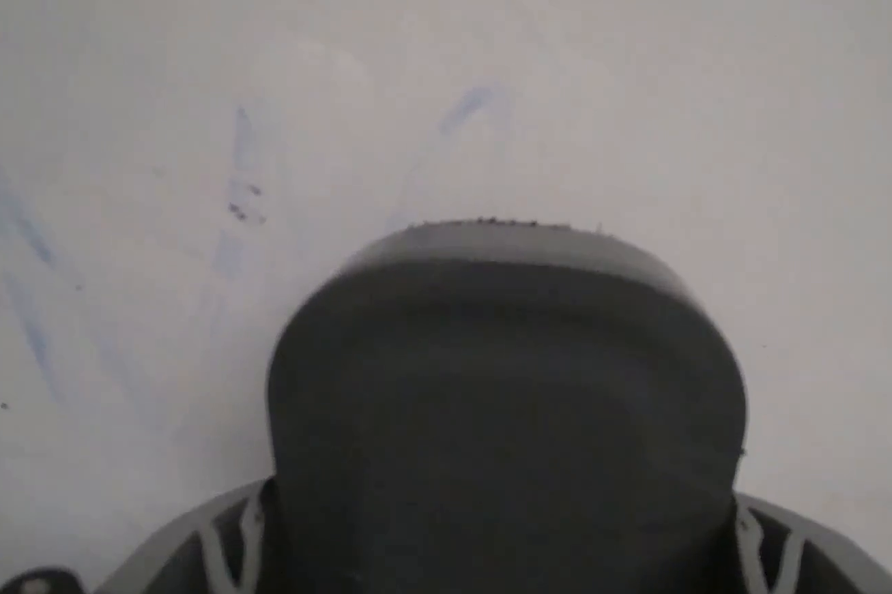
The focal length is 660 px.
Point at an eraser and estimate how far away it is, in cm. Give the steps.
Location: (497, 528)
Edges: (281, 528), (727, 528)
Size in the image = 727 - 281 = 446 px
Real size ≈ 6.3 cm
Distance from the camera = focal length × real size / size in the image = 660 × 6.3 / 446 = 9.3 cm
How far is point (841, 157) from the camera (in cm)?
9.8
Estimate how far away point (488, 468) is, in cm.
8.5
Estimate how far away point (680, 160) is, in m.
0.10
